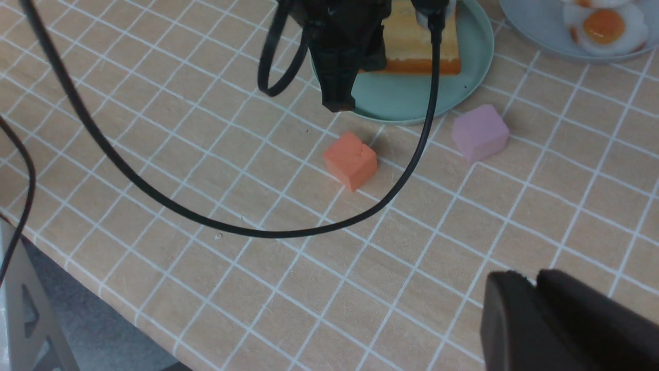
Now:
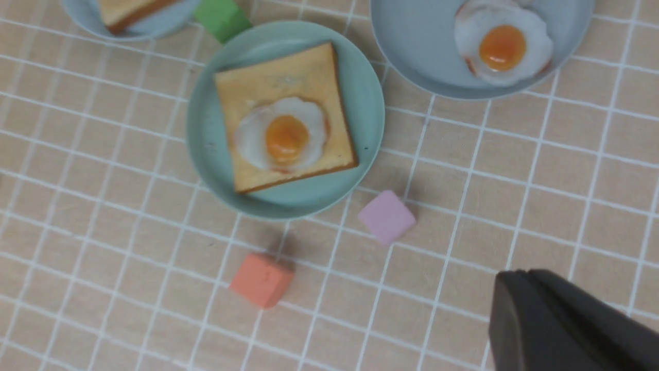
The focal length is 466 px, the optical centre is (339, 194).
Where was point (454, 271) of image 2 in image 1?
[530, 196]
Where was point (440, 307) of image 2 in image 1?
[511, 224]
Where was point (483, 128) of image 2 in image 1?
[578, 86]
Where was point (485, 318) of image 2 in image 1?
[552, 241]
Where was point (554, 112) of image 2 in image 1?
[643, 86]
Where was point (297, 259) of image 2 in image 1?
[383, 158]
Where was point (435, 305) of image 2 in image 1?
[507, 221]
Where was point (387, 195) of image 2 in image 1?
[487, 107]
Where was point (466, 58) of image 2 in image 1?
[571, 28]
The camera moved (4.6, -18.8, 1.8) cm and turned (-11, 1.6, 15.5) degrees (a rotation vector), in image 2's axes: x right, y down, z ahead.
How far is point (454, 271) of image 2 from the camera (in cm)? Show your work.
In image 1: (530, 196)
Lens distortion: small
With the camera's turn undone = (530, 196) rotated by (11, -1.6, -15.5) degrees = (502, 56)
Shift in y = 56 - 271 = -215 px
Pixels from centre = 56 - 194 = -138 px
Depth = (focal length × move down - pixels from centre × move ahead) / shift = (466 × (-18.8) - (-138) × 1.8) / (-215) = (-8760.8 - (-248.4)) / (-215) = -8512.4 / (-215) = 39.6 cm
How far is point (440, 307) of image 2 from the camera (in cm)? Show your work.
In image 1: (511, 224)
Lens distortion: small
With the camera's turn undone = (511, 224) rotated by (11, -1.6, -15.5) degrees = (489, 90)
Shift in y = 90 - 307 = -217 px
Pixels from centre = 90 - 194 = -104 px
Depth = (focal length × move down - pixels from centre × move ahead) / shift = (466 × (-18.8) - (-104) × 1.8) / (-217) = (-8760.8 - (-187.2)) / (-217) = -8573.6 / (-217) = 39.5 cm
